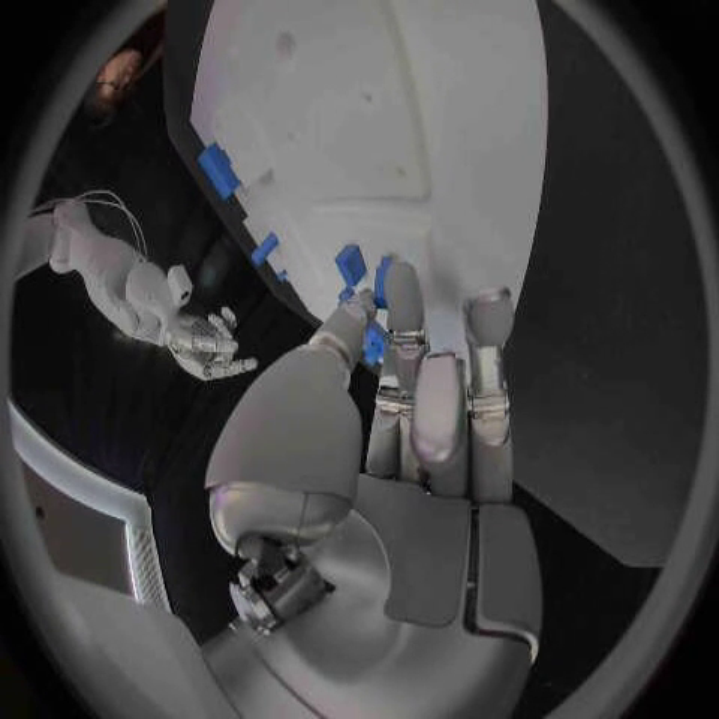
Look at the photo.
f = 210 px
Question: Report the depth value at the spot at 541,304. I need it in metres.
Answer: 0.077 m.

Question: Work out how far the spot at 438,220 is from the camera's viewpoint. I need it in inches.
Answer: 3.6 in.

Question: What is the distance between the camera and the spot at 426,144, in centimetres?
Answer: 6.6 cm.

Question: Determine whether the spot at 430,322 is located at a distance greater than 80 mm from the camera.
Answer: Yes.

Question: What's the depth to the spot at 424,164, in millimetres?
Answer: 72 mm.

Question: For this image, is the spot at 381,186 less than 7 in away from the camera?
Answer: Yes.

